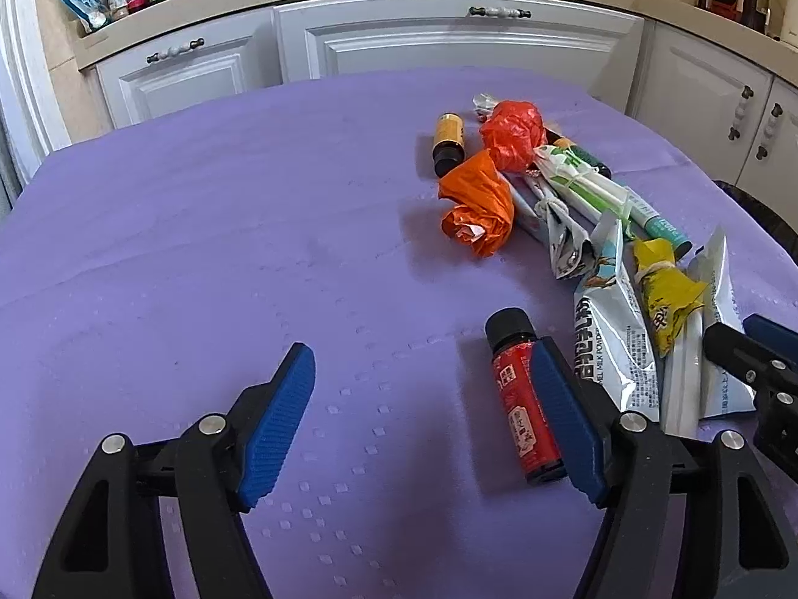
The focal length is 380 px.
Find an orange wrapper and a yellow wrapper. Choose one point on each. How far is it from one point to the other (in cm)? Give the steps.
Orange wrapper: at (482, 216), depth ~ 18.6 cm
Yellow wrapper: at (672, 296), depth ~ 15.0 cm
Offset across the image ~ 9.8 cm
Depth offset = 18.6 - 15.0 = 3.6 cm
Distance = sqrt(offset across the image**2 + depth offset**2) = sqrt(9.8**2 + 3.6**2) = 10.4 cm
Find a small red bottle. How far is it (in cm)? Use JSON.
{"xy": [509, 329], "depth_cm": 14.5}
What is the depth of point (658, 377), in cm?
13.8
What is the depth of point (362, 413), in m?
0.134
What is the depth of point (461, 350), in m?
0.156
